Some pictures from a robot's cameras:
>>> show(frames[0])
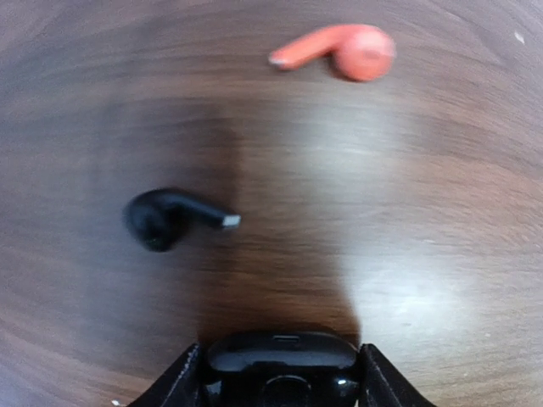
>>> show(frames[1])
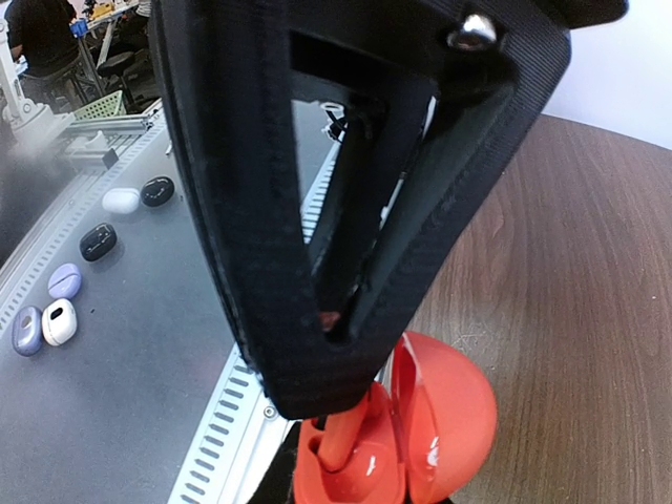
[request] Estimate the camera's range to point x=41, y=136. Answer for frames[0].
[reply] ~3.1 inches
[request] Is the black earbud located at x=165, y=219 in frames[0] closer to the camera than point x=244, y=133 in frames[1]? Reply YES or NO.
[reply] NO
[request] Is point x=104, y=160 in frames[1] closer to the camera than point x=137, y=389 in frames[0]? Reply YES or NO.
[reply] NO
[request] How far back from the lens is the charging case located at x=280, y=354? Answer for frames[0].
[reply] ~3.0 inches
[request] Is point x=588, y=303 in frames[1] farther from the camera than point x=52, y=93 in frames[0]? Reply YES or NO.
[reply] YES
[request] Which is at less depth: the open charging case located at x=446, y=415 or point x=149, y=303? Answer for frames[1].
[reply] the open charging case located at x=446, y=415
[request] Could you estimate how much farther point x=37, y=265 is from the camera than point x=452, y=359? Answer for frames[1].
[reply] ~12.3 inches
